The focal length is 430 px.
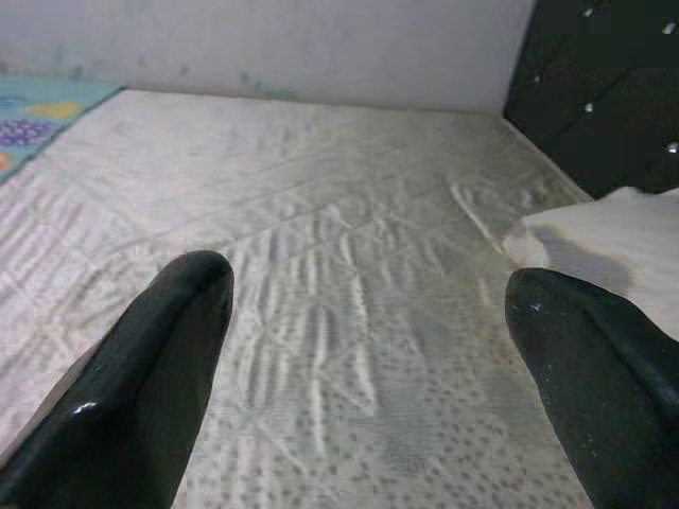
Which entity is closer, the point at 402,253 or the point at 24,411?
the point at 24,411

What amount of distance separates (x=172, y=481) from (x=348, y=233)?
70.0 cm

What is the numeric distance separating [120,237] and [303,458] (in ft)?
1.59

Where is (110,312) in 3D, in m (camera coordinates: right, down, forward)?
(-0.311, 0.075, 0.566)

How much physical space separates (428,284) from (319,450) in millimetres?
326

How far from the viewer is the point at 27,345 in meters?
0.51

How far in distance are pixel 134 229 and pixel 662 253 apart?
0.77 m

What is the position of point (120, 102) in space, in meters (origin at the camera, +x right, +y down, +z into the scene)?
(-0.630, -0.431, 1.192)

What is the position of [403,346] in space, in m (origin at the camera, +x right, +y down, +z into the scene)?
(0.078, 0.120, 0.567)

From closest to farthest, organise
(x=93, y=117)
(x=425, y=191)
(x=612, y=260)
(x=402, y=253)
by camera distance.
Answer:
(x=612, y=260)
(x=402, y=253)
(x=425, y=191)
(x=93, y=117)

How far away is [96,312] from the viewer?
56.4 centimetres

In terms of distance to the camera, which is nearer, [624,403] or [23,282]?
[624,403]

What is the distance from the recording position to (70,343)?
51.9cm

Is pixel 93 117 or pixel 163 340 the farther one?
pixel 93 117

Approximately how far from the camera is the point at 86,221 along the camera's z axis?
2.382ft

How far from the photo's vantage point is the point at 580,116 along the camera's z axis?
40.21 inches

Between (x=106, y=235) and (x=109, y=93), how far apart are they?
741 millimetres

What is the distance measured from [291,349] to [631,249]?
0.46m

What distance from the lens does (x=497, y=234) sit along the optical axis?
828mm

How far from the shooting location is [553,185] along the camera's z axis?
1.03m

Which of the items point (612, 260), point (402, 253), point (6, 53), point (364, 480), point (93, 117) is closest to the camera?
point (364, 480)

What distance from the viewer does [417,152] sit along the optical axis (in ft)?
3.63

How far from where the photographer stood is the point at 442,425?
0.48 m
